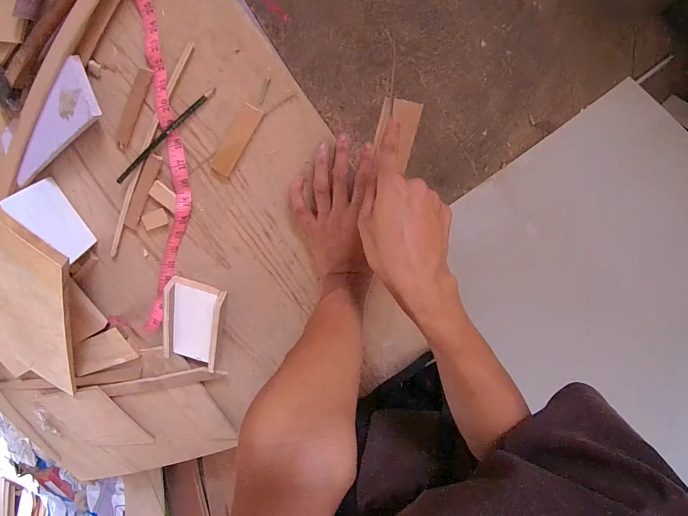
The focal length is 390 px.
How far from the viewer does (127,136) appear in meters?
0.402

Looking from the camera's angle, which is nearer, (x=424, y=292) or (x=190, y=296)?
(x=424, y=292)

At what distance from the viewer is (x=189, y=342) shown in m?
0.524

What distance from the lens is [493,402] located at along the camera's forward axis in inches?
12.69

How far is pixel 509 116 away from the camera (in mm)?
1089

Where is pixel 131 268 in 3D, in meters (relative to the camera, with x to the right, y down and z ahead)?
(-0.300, 0.022, 0.487)

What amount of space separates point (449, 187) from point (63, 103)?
106.9cm

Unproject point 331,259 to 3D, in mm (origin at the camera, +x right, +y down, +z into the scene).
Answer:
(-14, 2, 444)

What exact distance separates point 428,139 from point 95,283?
0.978 meters

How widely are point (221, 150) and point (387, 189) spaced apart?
0.213 m

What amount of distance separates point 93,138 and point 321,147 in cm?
29.9

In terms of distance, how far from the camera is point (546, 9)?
3.006 ft

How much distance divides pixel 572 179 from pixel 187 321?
45.07 inches

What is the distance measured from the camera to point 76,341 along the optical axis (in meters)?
0.505

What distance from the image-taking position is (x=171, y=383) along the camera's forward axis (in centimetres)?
56.2

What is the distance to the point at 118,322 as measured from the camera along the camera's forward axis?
0.518 m

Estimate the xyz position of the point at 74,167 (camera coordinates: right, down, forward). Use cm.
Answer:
(-36.5, -10.9, 41.6)

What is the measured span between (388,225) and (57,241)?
428 mm

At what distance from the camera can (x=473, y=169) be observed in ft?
3.785
